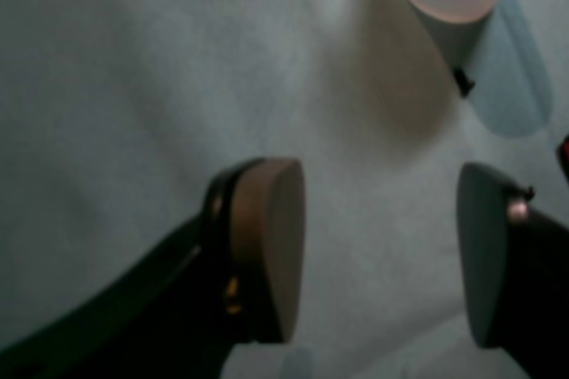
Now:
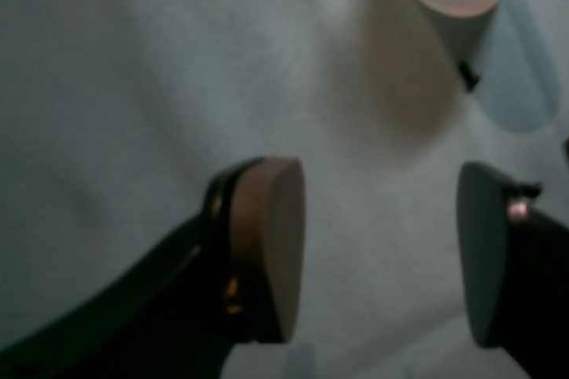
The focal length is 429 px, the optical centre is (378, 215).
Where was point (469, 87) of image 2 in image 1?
[463, 92]
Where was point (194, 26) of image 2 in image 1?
[191, 31]
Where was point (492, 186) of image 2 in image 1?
on the gripper
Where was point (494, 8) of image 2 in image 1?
[489, 15]
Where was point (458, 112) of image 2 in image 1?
[452, 116]
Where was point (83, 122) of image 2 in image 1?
[80, 125]
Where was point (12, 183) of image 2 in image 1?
[9, 185]
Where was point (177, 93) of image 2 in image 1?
[173, 96]
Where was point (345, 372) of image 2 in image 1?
[340, 374]
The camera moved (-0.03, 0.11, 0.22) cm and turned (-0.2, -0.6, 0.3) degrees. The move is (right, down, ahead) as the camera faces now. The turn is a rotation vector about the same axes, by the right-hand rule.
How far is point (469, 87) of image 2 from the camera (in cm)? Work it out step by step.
Match in image 1: (463, 92)
Lens distortion: small
Without the rotation = (463, 92) rotated by (0.2, 0.6, -0.3) degrees = (467, 90)
Parallax in y = 90 − 87 = 3 px, too small to triangulate
Estimated depth ≈ 25.1 cm
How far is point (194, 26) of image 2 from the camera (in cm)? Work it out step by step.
Match in image 1: (191, 31)
Lens distortion: small
Without the rotation = (191, 31) rotated by (0.2, 0.6, -0.3) degrees = (195, 31)
Parallax in y = 31 − 26 = 5 px, too small to triangulate
Estimated depth ≈ 19.8 cm
